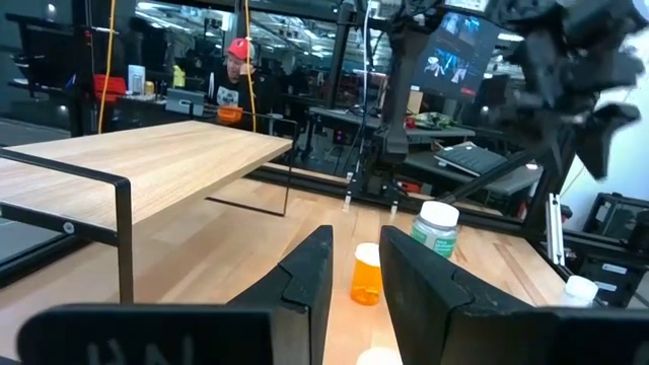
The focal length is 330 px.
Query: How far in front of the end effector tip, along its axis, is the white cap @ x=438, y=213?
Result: 341 millimetres
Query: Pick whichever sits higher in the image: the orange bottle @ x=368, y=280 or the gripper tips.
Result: the gripper tips
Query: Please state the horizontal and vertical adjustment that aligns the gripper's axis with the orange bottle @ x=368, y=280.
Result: right: 41 millimetres, down: 198 millimetres
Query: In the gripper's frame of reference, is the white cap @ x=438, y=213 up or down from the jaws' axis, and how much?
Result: down: 147 millimetres
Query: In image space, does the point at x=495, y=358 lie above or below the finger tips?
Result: below
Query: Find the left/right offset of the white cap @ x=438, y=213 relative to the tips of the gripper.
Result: right: 151 millimetres
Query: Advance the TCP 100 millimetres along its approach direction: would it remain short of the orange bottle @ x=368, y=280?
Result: yes
